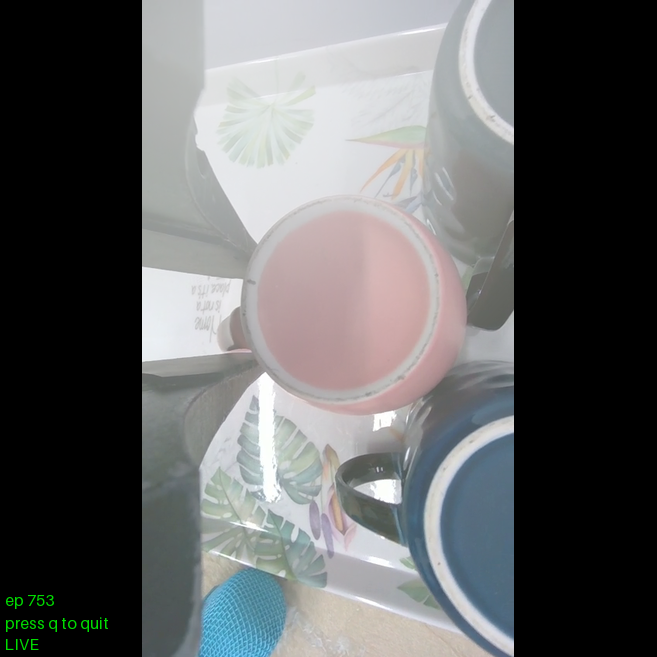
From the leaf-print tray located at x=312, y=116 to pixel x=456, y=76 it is 0.133m.
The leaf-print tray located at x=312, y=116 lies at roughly 0.209m from the camera.
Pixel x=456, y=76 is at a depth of 0.100m.
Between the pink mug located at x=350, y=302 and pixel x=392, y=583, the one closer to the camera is the pink mug located at x=350, y=302.
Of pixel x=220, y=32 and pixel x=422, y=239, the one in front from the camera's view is pixel x=422, y=239.
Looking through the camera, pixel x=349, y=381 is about 0.086m away.
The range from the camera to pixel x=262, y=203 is 0.214m.
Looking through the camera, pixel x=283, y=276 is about 0.091m away.
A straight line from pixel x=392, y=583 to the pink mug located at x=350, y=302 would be 0.172m long.
